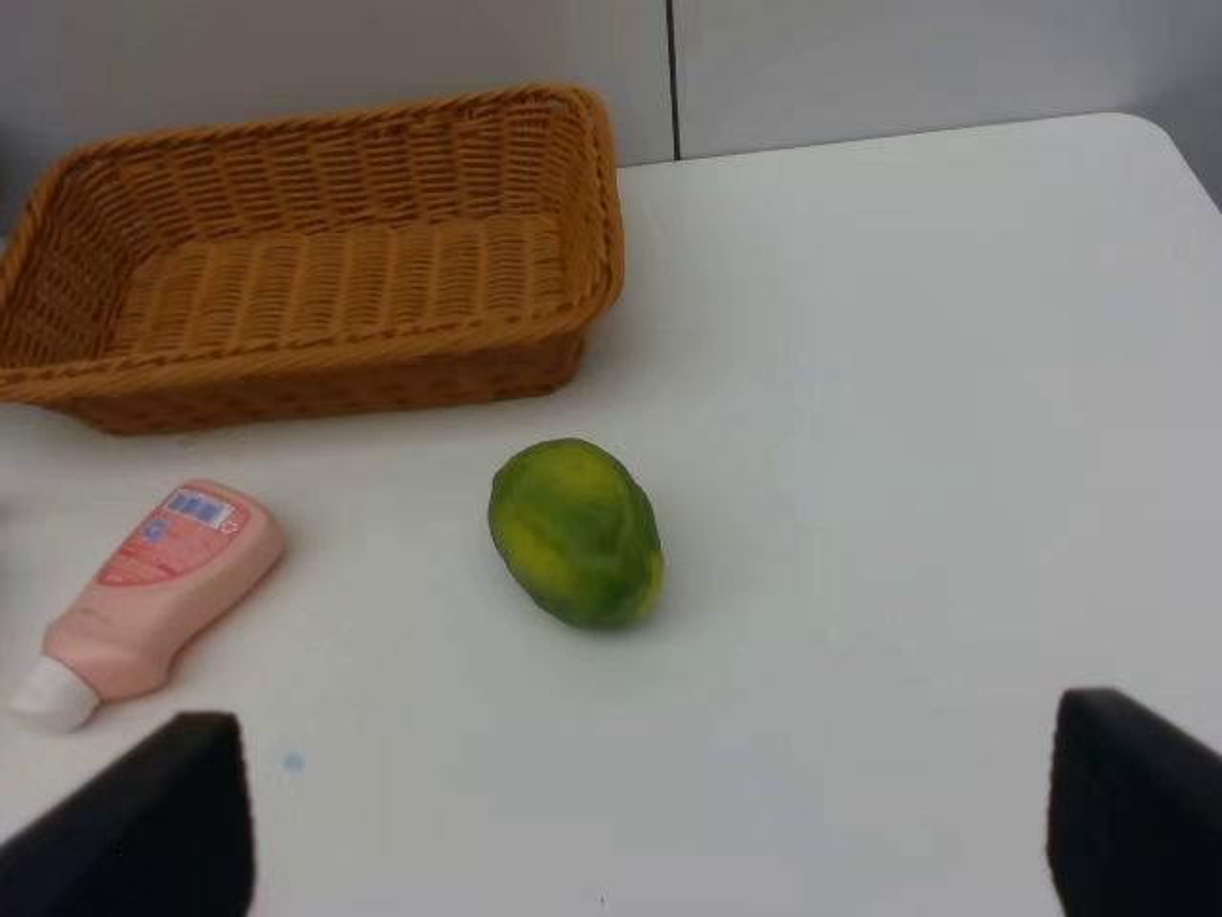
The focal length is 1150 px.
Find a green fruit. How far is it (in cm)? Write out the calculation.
Location: (575, 533)
Edge pixels: (515, 455), (645, 617)
Size in the image = √((645 - 515)² + (617 - 455)²) = 208 px
True size ≈ 8.1 cm
Depth = focal length × true size / size in the image = 1150 × 8.1 / 208 = 44.8 cm
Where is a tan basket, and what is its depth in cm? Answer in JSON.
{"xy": [327, 383], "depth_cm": 52.1}
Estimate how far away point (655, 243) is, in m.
0.616
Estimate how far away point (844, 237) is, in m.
0.600
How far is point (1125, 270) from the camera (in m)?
0.557
